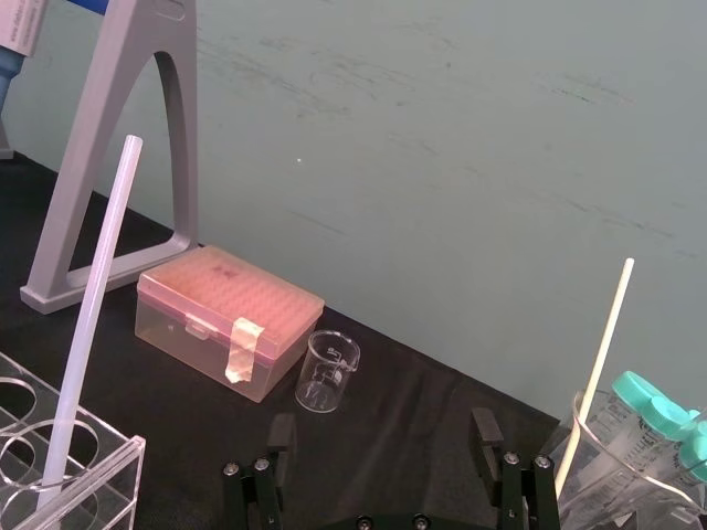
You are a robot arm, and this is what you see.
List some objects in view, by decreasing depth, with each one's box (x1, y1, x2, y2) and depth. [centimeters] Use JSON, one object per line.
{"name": "grey pipette stand", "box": [0, 119, 13, 160], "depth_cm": 50.4}
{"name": "small glass beaker", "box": [295, 330, 360, 413], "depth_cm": 33.6}
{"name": "pink pipette tip box", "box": [136, 246, 324, 402], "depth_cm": 28.8}
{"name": "grey pipette stand", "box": [21, 0, 198, 314], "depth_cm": 27.9}
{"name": "small glass beaker", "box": [541, 391, 705, 530], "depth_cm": 24.7}
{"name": "white plastic rod", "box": [38, 136, 143, 509], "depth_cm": 16.6}

